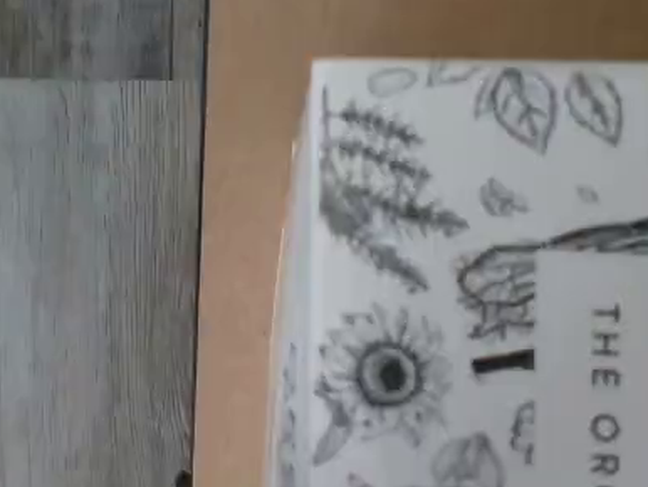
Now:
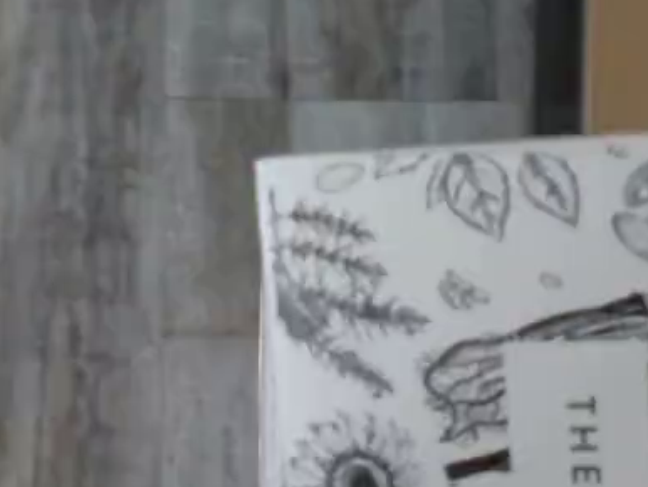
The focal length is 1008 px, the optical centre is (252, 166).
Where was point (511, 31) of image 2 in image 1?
[191, 3]
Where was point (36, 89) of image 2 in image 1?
out of view
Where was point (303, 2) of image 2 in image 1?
out of view
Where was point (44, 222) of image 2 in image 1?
out of view
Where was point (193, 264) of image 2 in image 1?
out of view
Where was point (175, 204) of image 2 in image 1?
out of view
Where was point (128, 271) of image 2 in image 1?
out of view
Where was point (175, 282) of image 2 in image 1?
out of view
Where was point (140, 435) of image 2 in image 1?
out of view
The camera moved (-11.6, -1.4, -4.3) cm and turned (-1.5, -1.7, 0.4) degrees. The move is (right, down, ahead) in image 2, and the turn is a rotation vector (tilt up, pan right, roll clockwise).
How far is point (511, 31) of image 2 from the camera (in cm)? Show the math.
Same point in image 1: (191, 3)
Lens distortion: small
With the camera's turn undone = (191, 3) rotated by (1.5, 1.7, -0.4) degrees = (220, -24)
Shift in x = 220 - 511 = -291 px
Pixels from centre = 220 - 252 = -32 px
Depth = (focal length · move right - pixels from centre · move ahead) / shift = (1008 · (-11.6) - (-32) · (-4.3)) / (-291) = (-11692.8 - 137.6) / (-291) = -11830.4 / (-291) = 40.7 cm
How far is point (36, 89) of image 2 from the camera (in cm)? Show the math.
Same point in image 1: out of view, so can't triangulate
Depth ≈ 41.8 cm
